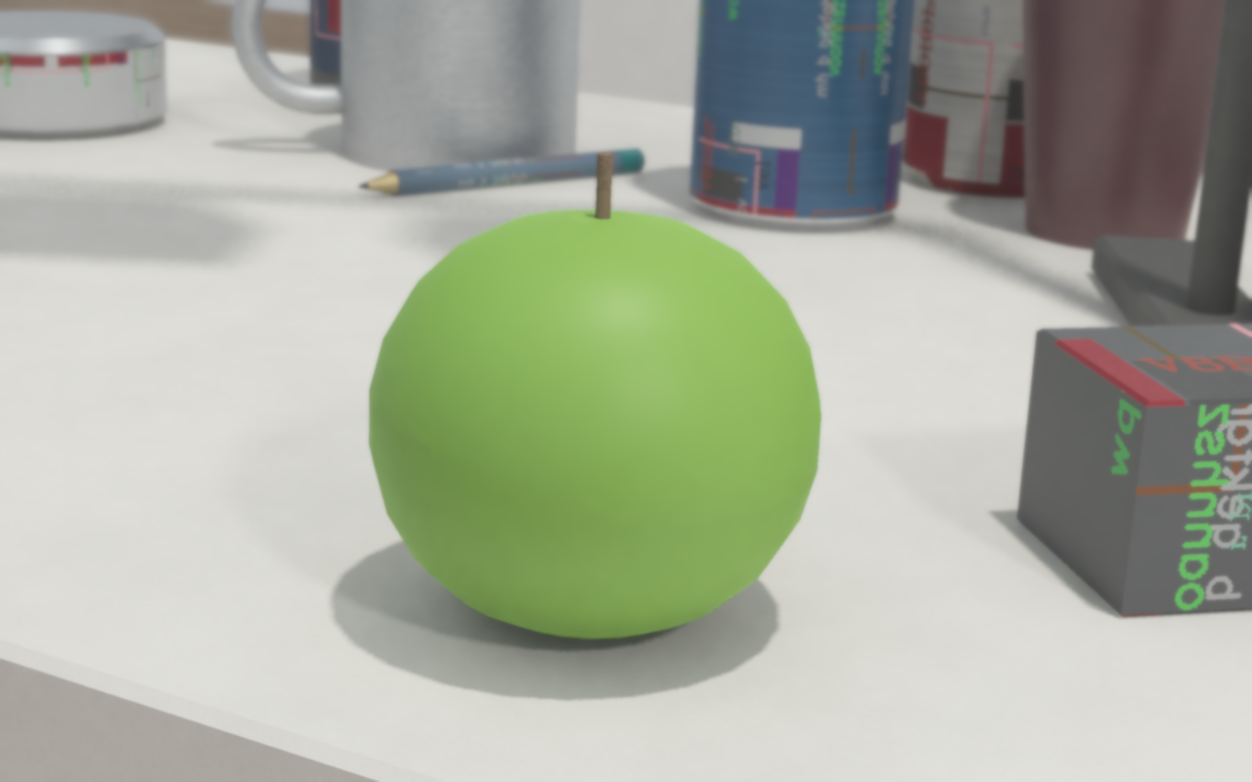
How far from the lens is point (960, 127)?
67.3cm

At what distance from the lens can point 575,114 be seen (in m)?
0.706

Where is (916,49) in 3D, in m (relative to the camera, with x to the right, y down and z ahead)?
(0.097, -0.114, 0.685)

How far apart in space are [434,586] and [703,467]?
7.0 centimetres

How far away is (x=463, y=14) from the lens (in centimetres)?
66.1

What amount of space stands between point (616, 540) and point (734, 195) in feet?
1.092

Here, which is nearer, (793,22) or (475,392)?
(475,392)

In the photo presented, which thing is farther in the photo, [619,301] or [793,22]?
[793,22]

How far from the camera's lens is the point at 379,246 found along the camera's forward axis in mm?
581

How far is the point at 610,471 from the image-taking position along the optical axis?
0.295 metres

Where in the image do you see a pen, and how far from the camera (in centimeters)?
[502,172], 66.2 centimeters

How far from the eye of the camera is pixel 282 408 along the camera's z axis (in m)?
0.438

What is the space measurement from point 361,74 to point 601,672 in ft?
1.311

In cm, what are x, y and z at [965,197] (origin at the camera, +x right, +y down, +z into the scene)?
(11.3, -6.4, 67.9)

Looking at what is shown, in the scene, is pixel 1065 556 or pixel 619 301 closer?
pixel 619 301

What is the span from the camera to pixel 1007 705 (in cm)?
31.4

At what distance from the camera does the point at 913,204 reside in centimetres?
66.5

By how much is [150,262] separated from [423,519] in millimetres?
268
